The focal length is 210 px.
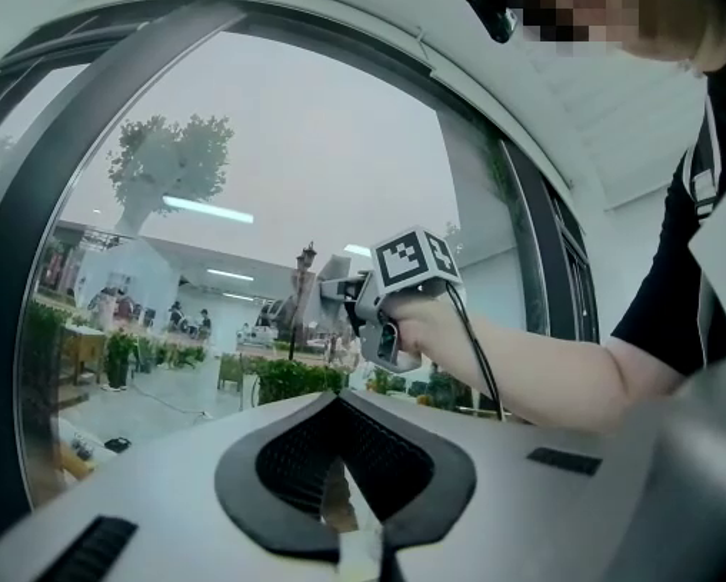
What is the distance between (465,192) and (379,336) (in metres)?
1.080

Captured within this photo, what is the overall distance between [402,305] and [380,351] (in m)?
0.061

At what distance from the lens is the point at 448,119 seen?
1.089 metres

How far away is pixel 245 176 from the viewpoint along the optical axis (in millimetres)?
598

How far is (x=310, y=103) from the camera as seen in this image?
2.198ft

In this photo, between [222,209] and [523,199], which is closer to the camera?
[222,209]

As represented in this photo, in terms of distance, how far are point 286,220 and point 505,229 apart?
113.3cm

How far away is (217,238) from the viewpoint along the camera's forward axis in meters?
0.568

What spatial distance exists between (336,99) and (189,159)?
0.635m

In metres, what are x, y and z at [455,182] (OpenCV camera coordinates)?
(0.475, -0.541, 1.001)

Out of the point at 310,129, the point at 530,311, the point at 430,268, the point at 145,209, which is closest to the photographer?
the point at 430,268

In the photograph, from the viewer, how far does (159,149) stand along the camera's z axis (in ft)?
1.548

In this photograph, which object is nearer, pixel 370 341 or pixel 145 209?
pixel 370 341

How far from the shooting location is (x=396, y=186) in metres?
0.825

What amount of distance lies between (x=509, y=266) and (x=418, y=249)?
1.074m

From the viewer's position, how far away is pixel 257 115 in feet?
1.954

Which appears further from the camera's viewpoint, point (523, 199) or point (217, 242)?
point (523, 199)

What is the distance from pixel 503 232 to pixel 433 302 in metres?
1.146

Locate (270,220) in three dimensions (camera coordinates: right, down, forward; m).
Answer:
(-0.285, -0.223, 0.618)

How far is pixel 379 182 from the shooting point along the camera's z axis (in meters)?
0.793

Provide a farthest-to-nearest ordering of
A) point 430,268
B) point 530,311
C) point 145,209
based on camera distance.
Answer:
point 530,311 → point 145,209 → point 430,268

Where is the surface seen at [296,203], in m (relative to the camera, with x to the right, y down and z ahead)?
(-0.212, -0.288, 0.653)

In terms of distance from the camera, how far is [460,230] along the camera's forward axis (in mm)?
949
